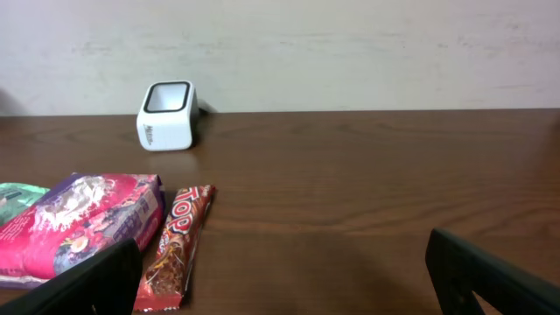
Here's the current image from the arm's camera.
The teal wrapper packet at pixel <20, 195>, left or right of the fingertips, and how much (cm)?
Answer: 30.4 centimetres to the left.
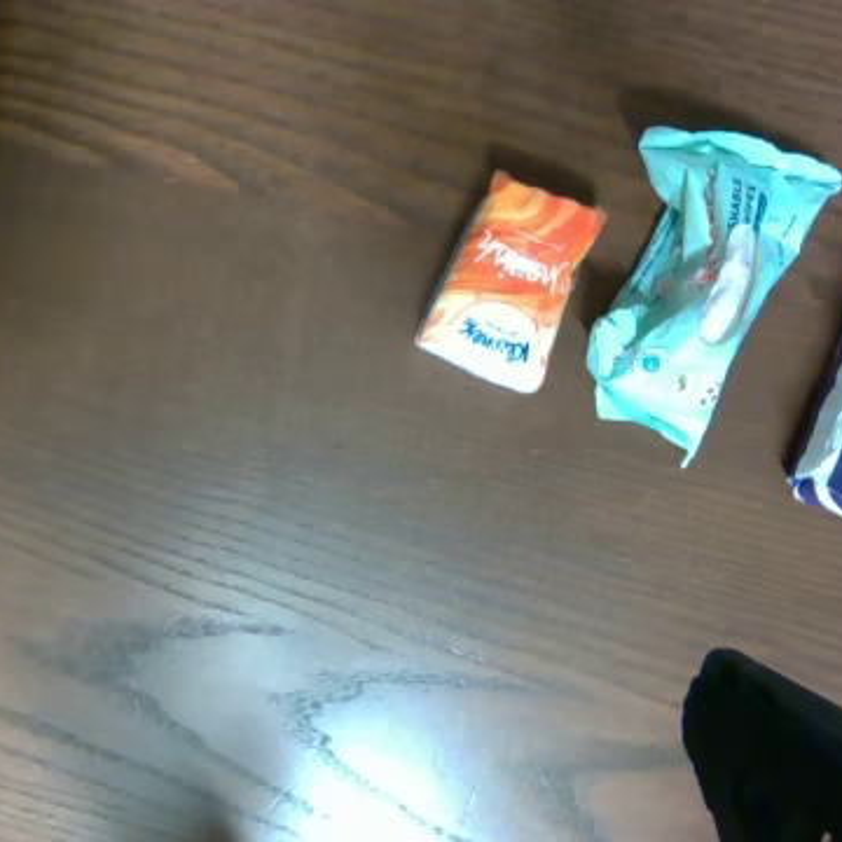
The teal wrapper packet at pixel <742, 190>, left or right of the fingertips, and how much (cm)?
Answer: 15.2 centimetres to the right.
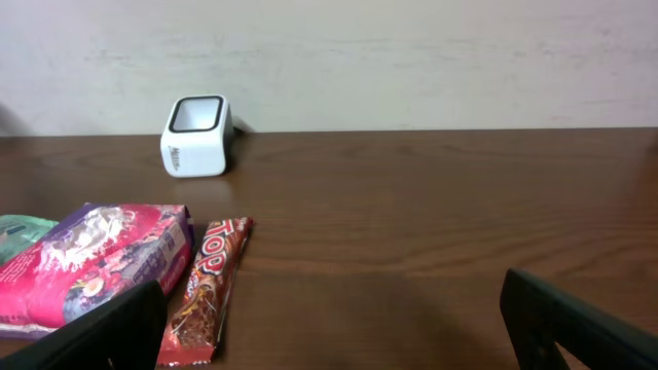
The teal wrapper packet at pixel <24, 229>, left or right of the fingertips, and how much (cm)?
Answer: 30.7 centimetres to the left.
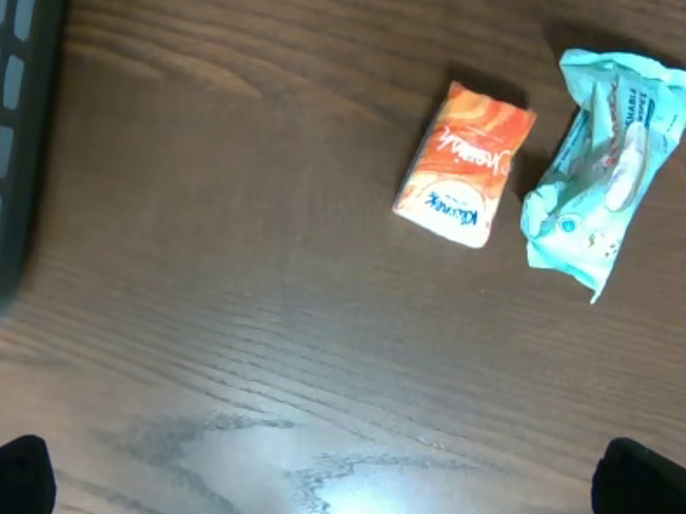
The orange packet at pixel <450, 196>, left or right of the fingertips, and how much (cm)?
Answer: 6.5 centimetres to the right.
